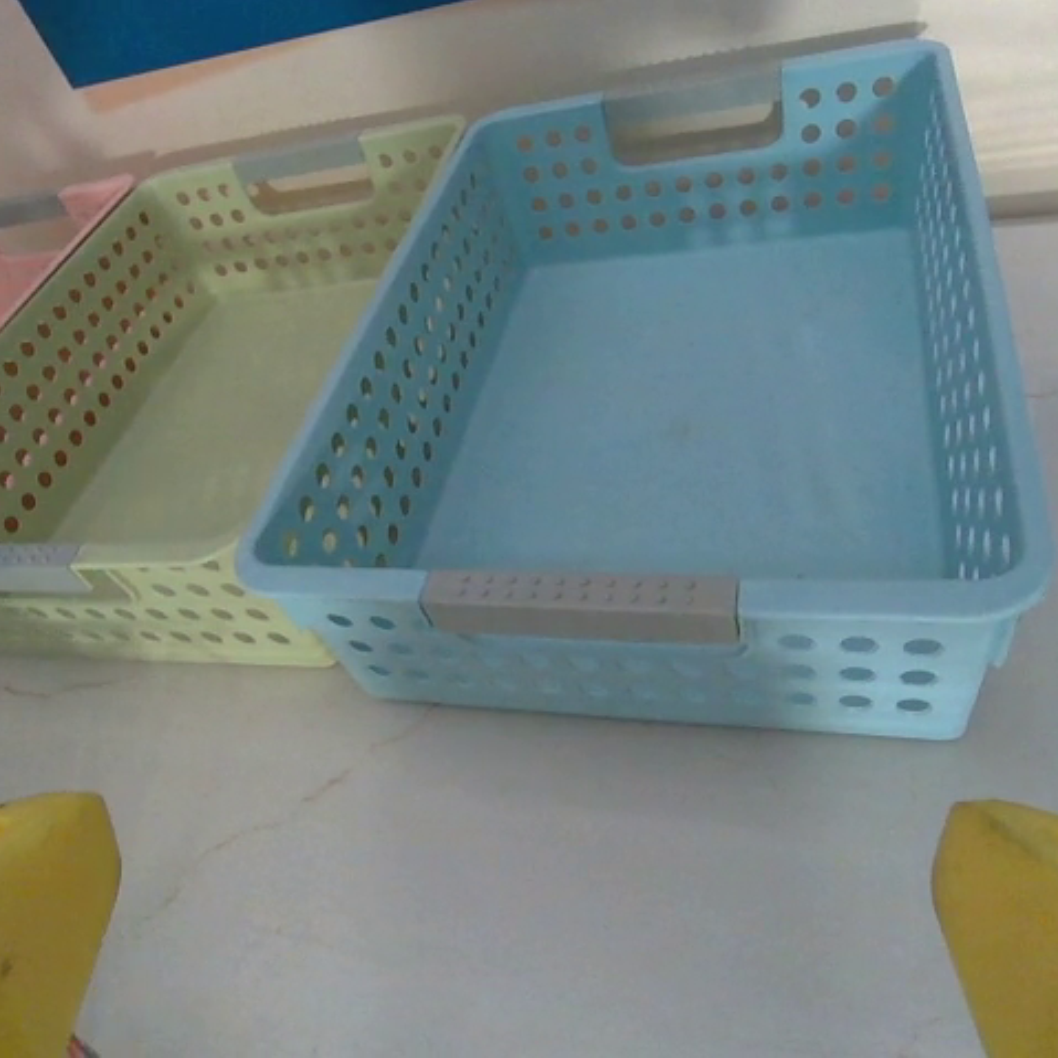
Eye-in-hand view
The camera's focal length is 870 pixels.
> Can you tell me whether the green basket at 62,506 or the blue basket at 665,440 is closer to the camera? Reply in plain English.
In the comparison between the green basket at 62,506 and the blue basket at 665,440, the closer to the camera is the blue basket.
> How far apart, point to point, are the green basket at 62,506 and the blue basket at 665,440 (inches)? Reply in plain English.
As the crow flies, the green basket at 62,506 to the blue basket at 665,440 is 11.9 in.
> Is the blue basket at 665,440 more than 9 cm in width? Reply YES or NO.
YES
